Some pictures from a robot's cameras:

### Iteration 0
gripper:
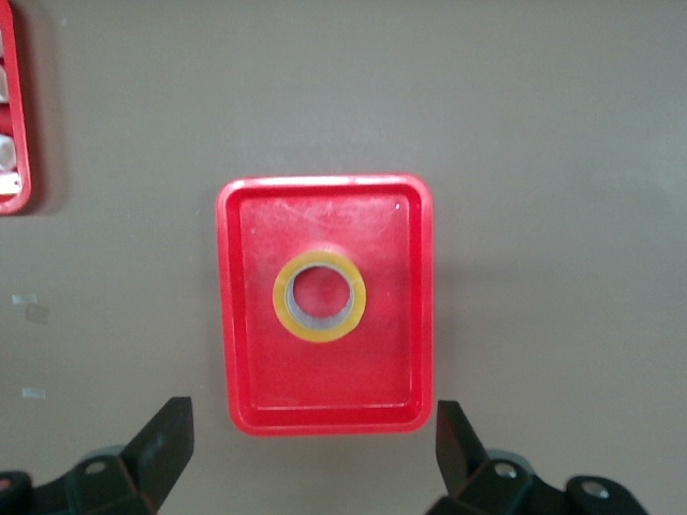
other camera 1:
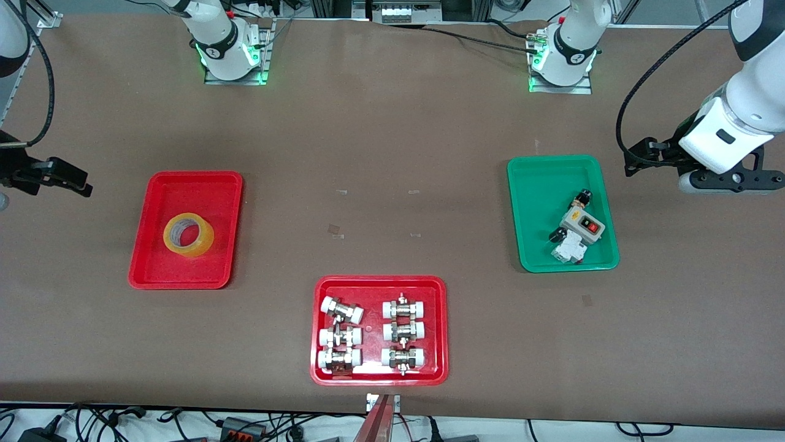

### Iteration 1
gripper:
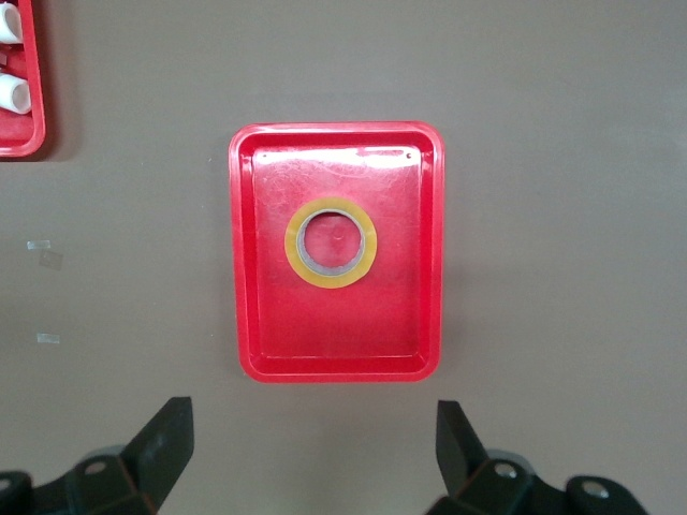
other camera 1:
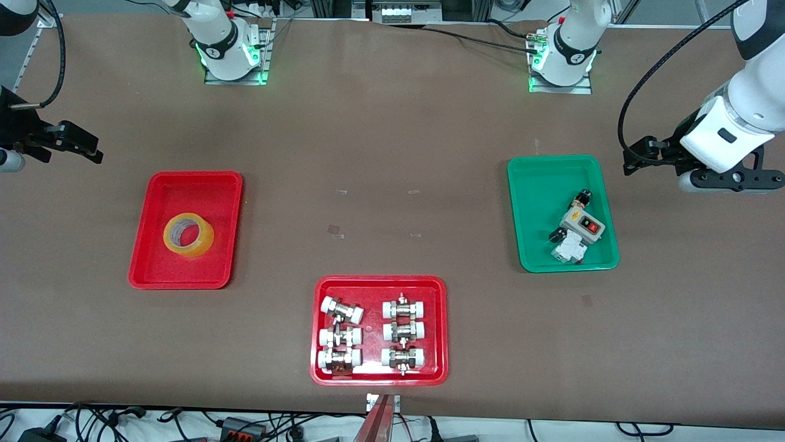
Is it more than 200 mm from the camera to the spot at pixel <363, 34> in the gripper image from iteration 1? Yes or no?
yes
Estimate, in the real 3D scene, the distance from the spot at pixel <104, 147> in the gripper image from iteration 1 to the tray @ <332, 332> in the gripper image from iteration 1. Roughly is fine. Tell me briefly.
Approximately 386 mm.
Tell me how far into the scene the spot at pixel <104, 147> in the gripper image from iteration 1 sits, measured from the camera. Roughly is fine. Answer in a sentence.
That's 537 mm.
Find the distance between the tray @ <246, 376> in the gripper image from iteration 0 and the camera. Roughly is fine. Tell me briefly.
Estimated at 551 mm.
